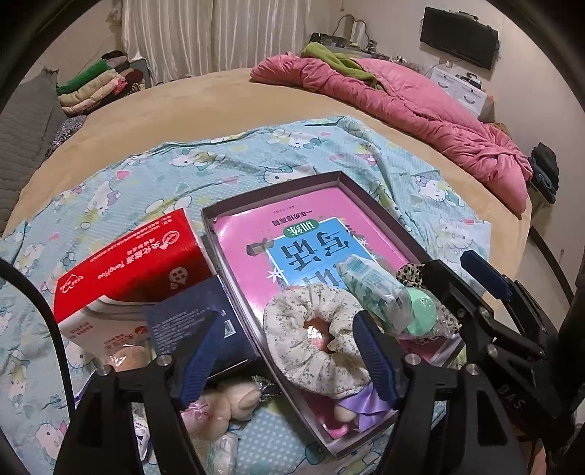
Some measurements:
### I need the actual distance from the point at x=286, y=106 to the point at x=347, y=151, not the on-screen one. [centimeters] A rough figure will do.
35 centimetres.

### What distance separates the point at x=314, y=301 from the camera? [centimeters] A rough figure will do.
19 centimetres.

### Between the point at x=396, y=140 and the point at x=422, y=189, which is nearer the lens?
The point at x=422, y=189.

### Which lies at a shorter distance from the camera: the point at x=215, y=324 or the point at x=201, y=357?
The point at x=201, y=357.

